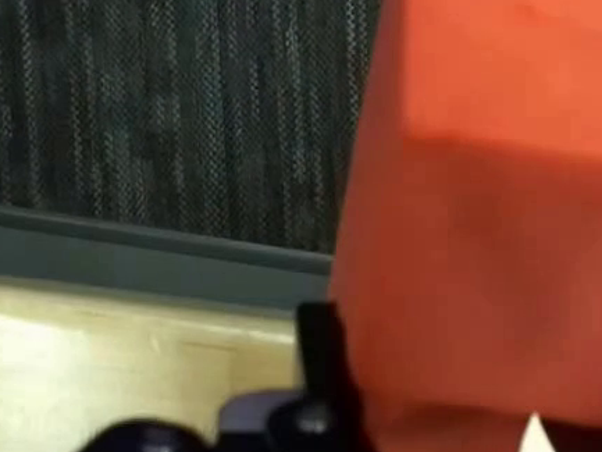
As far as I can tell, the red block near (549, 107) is 4 inches from the camera.
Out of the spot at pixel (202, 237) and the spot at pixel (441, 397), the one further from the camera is the spot at pixel (202, 237).
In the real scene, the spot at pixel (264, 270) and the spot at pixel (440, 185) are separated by 45 inches, point to point.
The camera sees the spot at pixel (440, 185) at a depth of 4 inches.
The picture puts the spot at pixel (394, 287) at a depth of 5 inches.
